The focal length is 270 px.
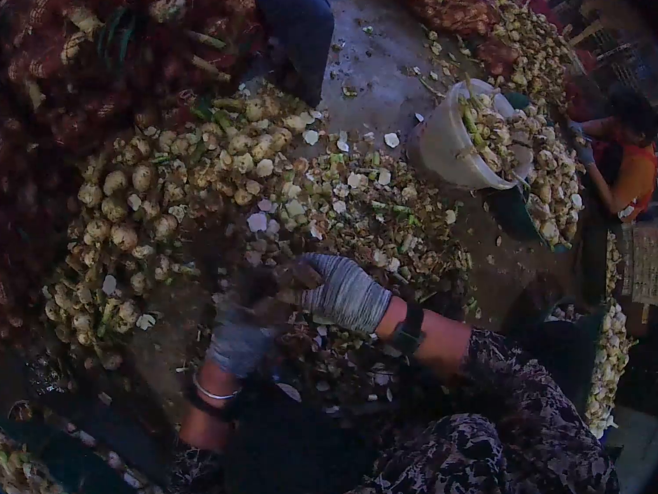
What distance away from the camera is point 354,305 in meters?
0.293

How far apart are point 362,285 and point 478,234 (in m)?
0.630

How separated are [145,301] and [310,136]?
1.804ft

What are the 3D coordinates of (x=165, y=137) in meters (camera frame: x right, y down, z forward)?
(-0.334, -0.234, 0.453)

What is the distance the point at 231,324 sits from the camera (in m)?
0.288

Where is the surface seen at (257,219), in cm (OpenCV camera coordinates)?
(-15.4, -5.9, 56.6)

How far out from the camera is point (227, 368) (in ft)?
0.877

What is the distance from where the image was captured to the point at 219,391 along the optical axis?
27.1 cm

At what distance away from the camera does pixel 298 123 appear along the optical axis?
575 mm

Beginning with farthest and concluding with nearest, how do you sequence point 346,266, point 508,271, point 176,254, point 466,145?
point 508,271
point 176,254
point 466,145
point 346,266

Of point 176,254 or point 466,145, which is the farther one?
point 176,254

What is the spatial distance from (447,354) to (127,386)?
69.2 centimetres

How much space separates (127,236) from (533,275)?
127.1 cm

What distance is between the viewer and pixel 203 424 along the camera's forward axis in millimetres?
249

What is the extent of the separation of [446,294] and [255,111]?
2.119 ft

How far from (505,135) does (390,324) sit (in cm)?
49.9

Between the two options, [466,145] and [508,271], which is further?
[508,271]

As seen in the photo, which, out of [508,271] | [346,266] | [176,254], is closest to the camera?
[346,266]

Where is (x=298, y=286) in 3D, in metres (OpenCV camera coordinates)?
(-0.036, 0.046, 0.310)

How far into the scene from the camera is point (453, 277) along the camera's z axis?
67.3 cm

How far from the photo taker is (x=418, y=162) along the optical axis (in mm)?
640

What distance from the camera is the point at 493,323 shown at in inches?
29.81
